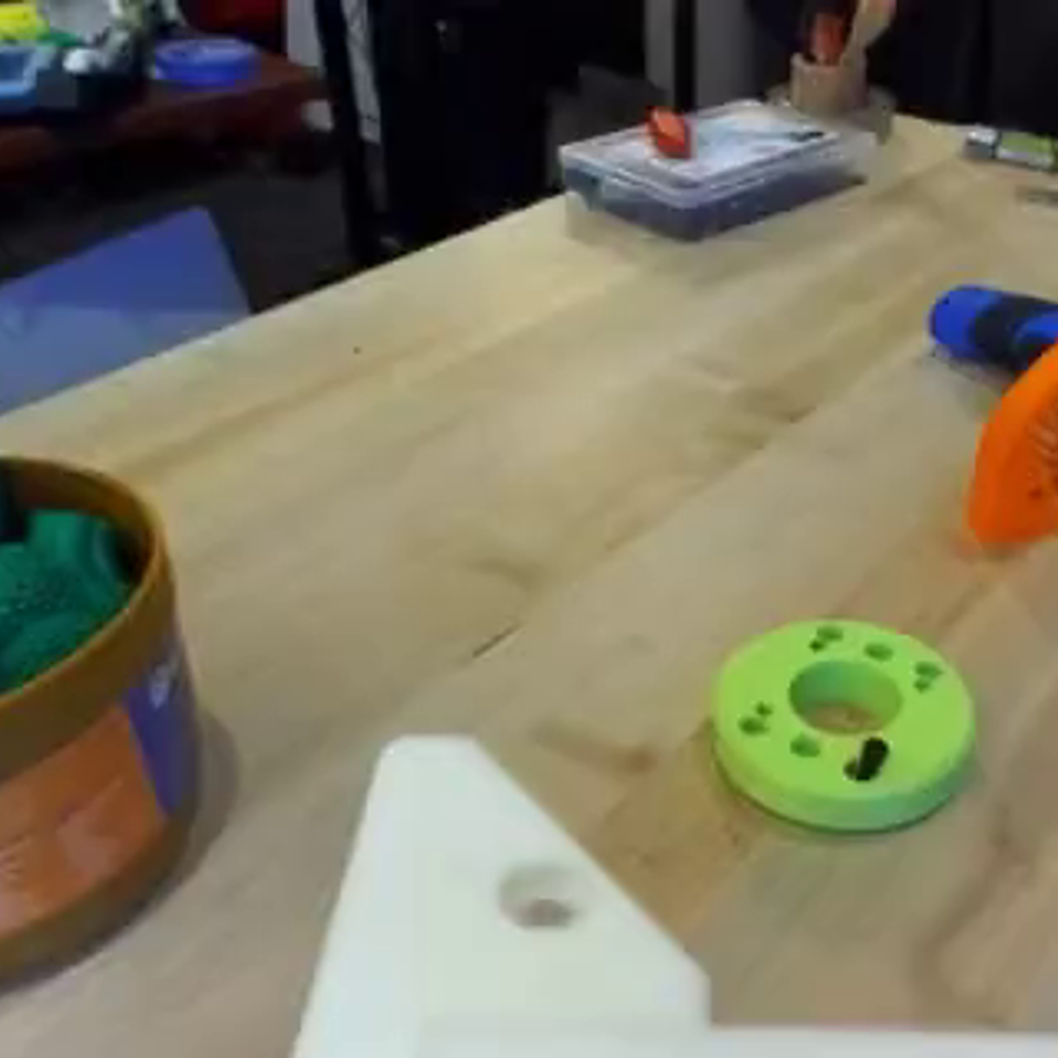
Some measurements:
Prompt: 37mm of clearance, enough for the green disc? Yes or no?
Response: No.

